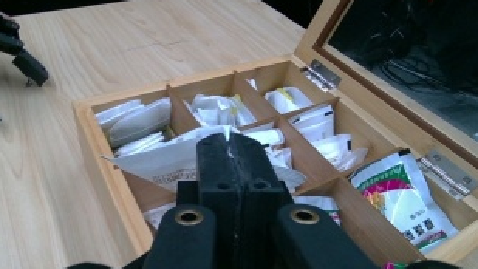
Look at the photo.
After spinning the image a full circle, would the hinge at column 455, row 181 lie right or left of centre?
Right
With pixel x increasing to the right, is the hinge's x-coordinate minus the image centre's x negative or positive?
Positive
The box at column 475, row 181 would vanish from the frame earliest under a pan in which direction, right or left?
Left
